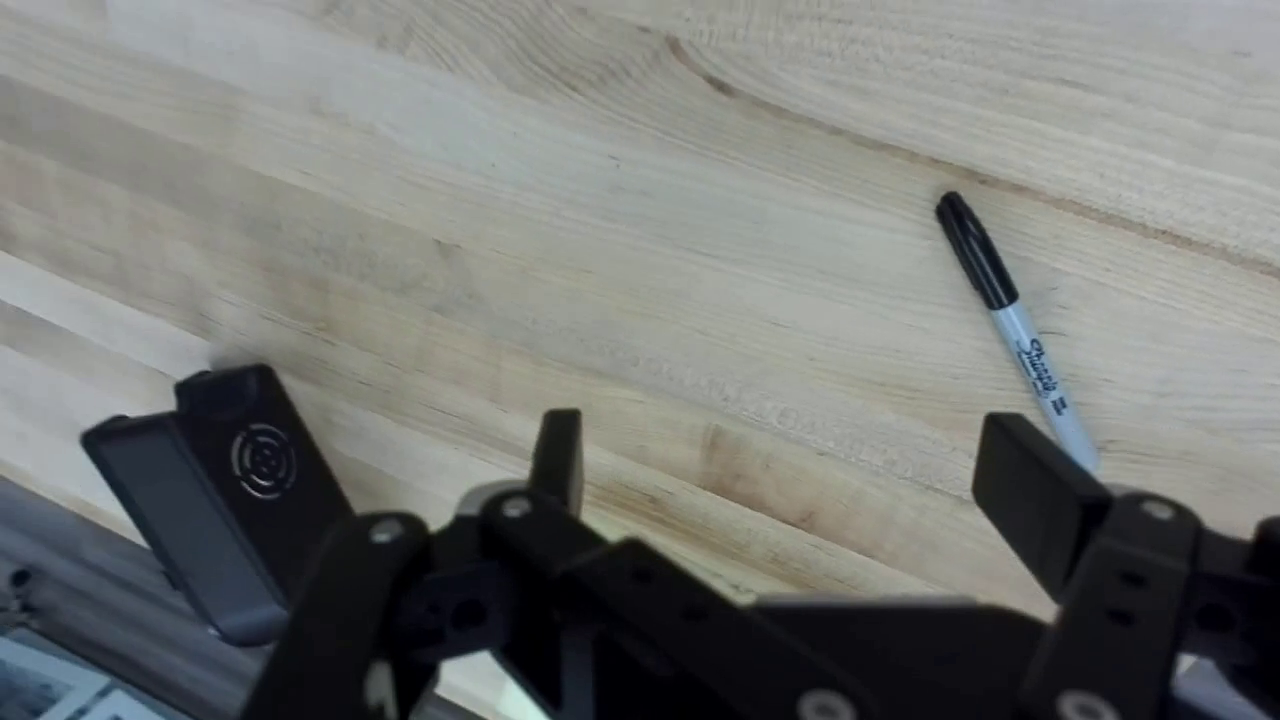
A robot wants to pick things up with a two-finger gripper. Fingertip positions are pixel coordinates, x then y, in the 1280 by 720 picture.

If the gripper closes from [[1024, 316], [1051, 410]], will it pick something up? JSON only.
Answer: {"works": false, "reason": "too_narrow"}

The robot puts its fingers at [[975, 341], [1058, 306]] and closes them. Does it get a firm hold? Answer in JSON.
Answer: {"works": true}

